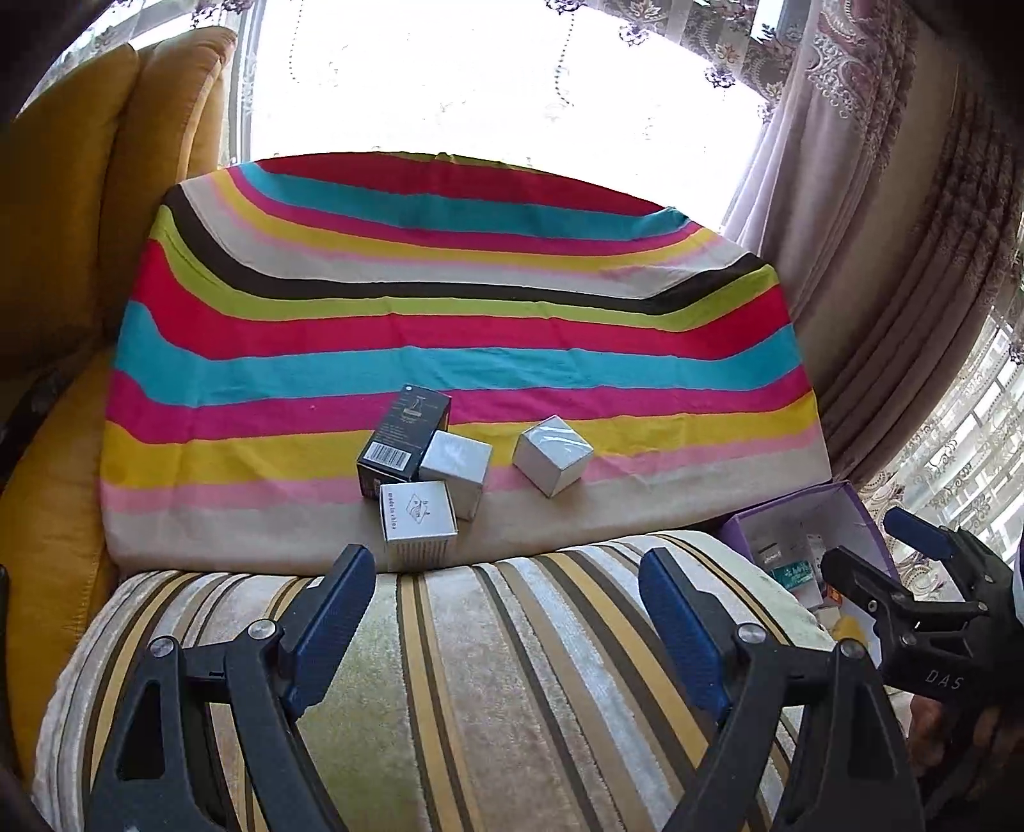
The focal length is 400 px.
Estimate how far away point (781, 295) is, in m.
0.47
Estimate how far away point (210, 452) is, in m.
0.25
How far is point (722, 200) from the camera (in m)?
0.68
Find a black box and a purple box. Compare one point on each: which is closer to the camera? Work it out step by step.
Black box: at (400, 441), depth ~ 25.1 cm
Purple box: at (839, 505), depth ~ 41.1 cm
Compare the depths: 25.1 < 41.1
Answer: black box
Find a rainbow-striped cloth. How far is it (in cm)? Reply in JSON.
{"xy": [447, 319], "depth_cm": 42.7}
